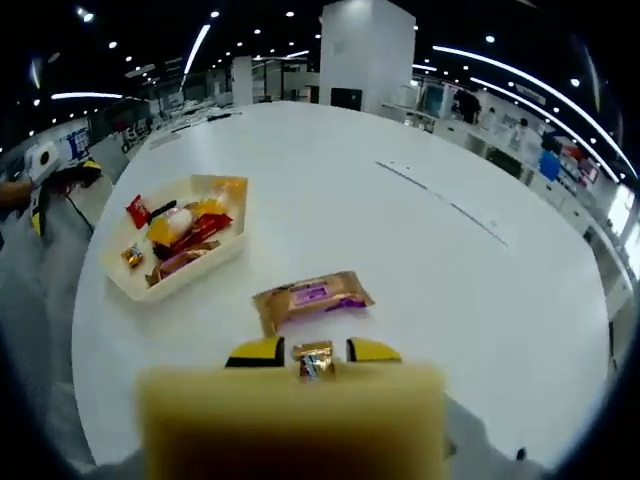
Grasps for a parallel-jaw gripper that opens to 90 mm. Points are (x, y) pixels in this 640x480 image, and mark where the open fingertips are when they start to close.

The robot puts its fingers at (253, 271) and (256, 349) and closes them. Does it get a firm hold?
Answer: No

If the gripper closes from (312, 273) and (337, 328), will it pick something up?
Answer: Yes

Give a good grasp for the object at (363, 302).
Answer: [[303, 276], [322, 330]]

